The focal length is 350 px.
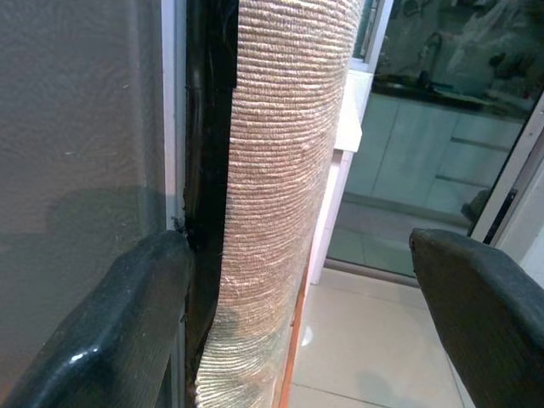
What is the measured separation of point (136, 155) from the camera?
0.094 metres

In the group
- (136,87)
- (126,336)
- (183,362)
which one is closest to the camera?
(126,336)

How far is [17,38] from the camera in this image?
7.9cm

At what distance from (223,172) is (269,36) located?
35 mm

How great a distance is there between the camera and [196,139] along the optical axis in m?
0.085

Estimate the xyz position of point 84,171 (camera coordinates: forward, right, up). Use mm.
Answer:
(97, -55, 10)

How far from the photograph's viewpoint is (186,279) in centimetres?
8.8

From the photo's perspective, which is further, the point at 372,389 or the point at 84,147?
the point at 372,389

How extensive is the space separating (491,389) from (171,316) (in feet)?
0.234

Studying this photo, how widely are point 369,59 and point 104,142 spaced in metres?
1.026

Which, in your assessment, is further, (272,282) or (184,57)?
(272,282)

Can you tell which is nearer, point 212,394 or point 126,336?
point 126,336

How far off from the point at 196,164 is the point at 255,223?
2.5 cm

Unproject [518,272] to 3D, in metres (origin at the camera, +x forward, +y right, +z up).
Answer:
(0.070, 0.050, -0.013)

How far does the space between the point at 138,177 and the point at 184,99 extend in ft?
0.094

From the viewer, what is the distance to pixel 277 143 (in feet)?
0.297

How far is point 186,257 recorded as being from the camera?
8.6 cm

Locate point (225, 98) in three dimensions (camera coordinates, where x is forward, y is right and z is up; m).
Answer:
(0.080, -0.012, 0.026)

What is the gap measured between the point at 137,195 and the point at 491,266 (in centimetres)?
9.2

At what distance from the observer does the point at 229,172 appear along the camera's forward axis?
91 millimetres

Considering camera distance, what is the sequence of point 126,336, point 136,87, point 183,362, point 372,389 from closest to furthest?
point 126,336 < point 136,87 < point 183,362 < point 372,389

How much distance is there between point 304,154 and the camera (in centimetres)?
10.2

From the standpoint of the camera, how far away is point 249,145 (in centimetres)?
8.8
